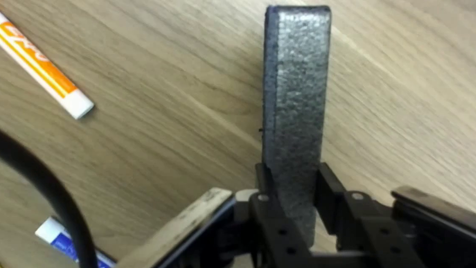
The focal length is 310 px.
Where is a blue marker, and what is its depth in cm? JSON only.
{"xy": [64, 245], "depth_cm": 28.4}
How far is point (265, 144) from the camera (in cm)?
15.9
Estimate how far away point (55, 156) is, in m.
0.272
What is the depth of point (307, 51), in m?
0.145
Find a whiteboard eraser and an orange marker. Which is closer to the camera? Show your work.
Whiteboard eraser: at (298, 84), depth ≈ 14.9 cm
Orange marker: at (37, 63), depth ≈ 23.0 cm
Depths: 14.9 < 23.0
Closer to the camera: whiteboard eraser
